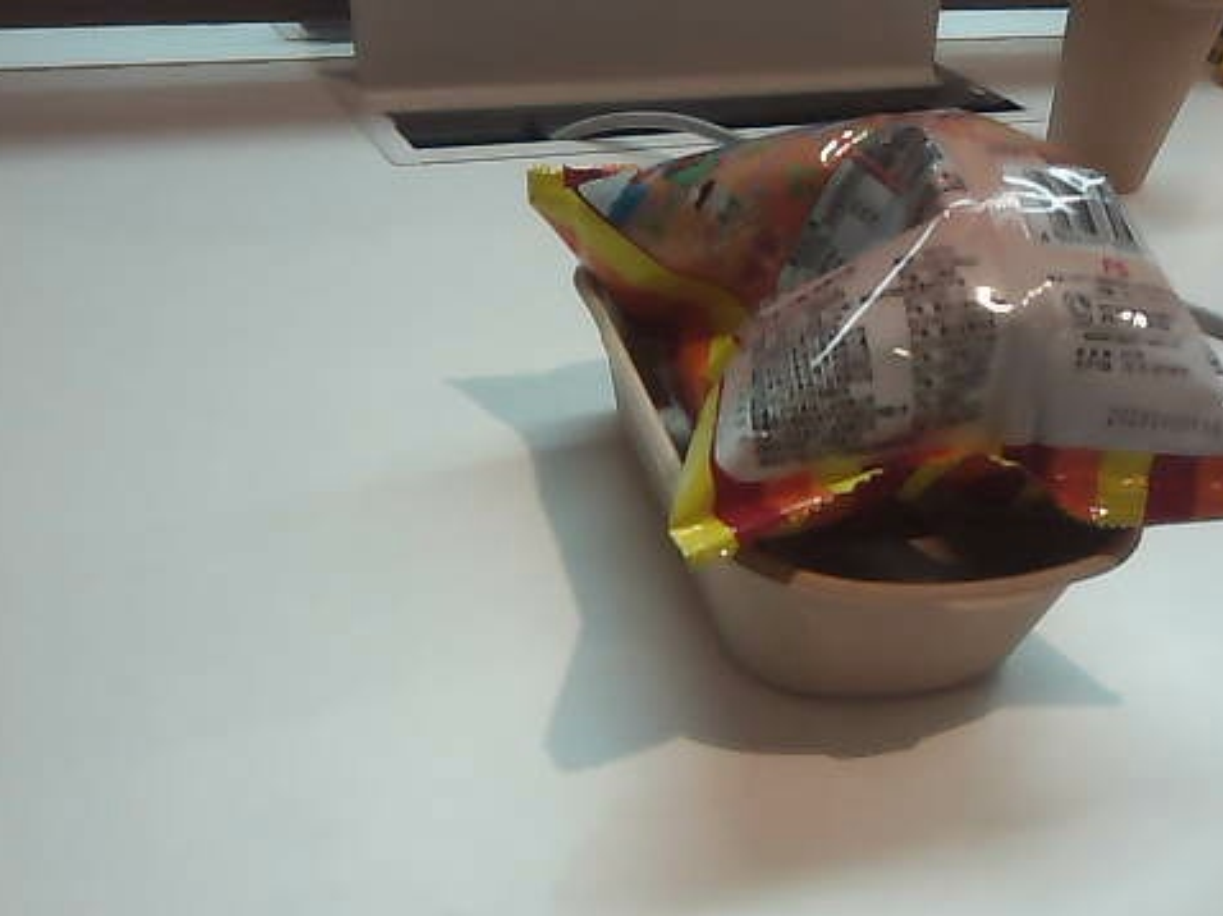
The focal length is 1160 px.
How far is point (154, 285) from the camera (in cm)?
41.8
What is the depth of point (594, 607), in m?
0.306
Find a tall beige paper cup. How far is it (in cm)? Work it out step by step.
Location: (1134, 52)
Edges: (1064, 46), (1183, 99)
Apparent size = √((1183 − 1064)² + (99 − 46)²) = 130 px
True size ≈ 6.3 cm
Distance from the camera = focal length × true size ÷ apparent size = 1160 × 6.3 ÷ 130 = 56.2 cm
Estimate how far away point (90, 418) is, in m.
0.350
